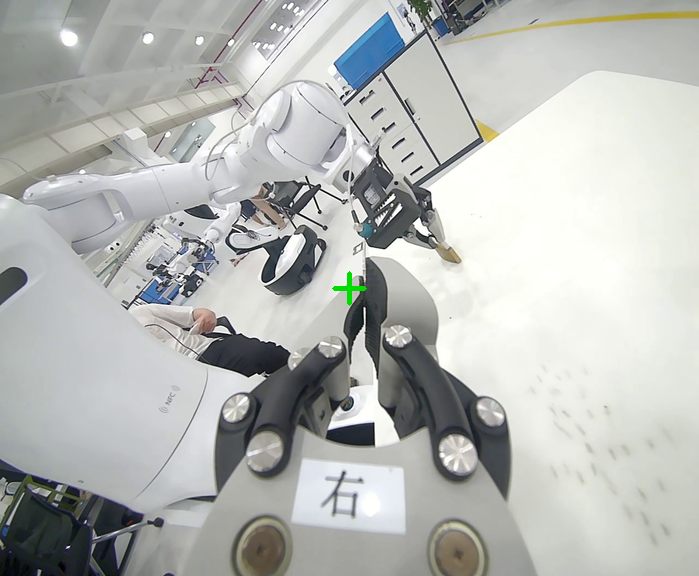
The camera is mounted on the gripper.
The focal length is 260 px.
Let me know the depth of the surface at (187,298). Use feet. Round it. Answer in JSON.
{"value_ft": 17}

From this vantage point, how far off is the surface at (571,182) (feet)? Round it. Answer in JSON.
{"value_ft": 1}

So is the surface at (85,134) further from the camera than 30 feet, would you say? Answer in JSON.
{"value": false}

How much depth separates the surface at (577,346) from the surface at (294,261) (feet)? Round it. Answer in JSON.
{"value_ft": 7}

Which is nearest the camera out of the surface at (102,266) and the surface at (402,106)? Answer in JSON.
{"value": "surface at (402,106)"}

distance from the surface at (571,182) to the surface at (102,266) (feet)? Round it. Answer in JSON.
{"value_ft": 21}

